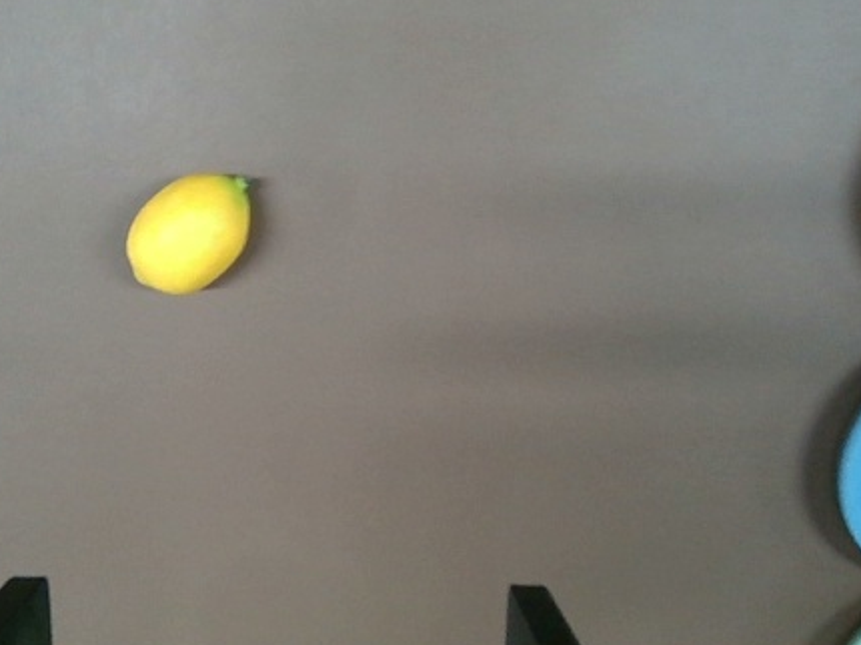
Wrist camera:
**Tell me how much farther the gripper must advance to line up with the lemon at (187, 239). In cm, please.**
Roughly 30.6 centimeters

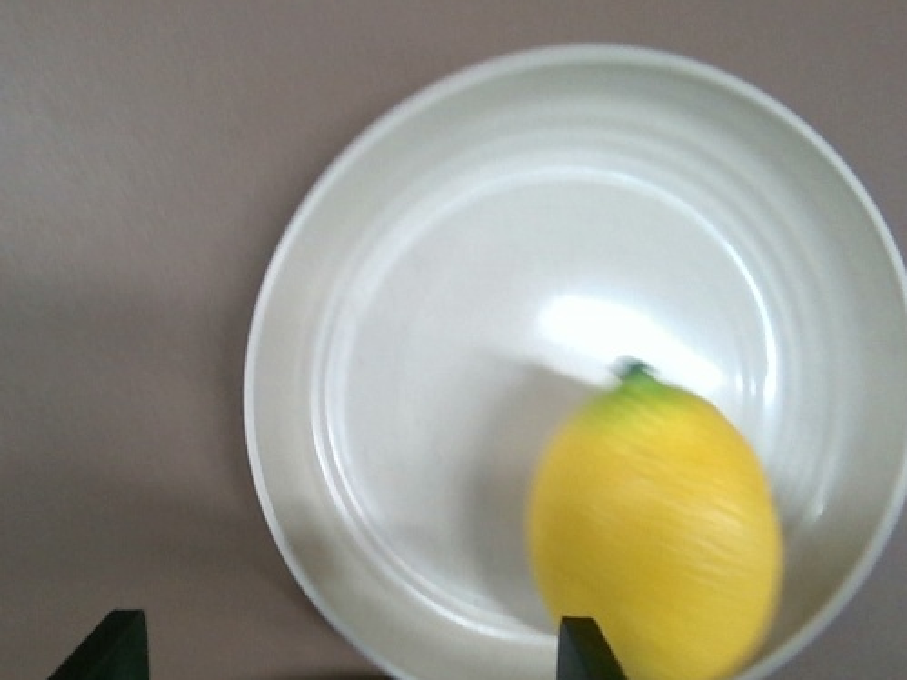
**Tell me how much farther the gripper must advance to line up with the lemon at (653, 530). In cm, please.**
Roughly 1.6 centimeters

